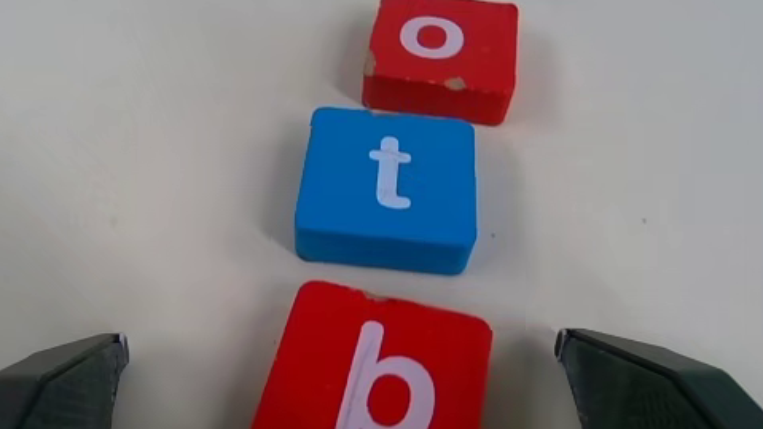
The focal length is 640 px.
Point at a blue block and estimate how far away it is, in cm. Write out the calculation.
Position in the image: (387, 200)
Endpoints: (301, 182), (476, 199)
Size in the image = sqrt((476 - 301)^2 + (199 - 182)^2) = 176 px
Physical size ≈ 3.0 cm
Distance = focal length * physical size / size in the image = 640 * 3.0 / 176 = 10.9 cm
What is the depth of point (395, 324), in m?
0.098
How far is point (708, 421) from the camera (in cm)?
6.7
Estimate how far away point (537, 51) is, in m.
0.142
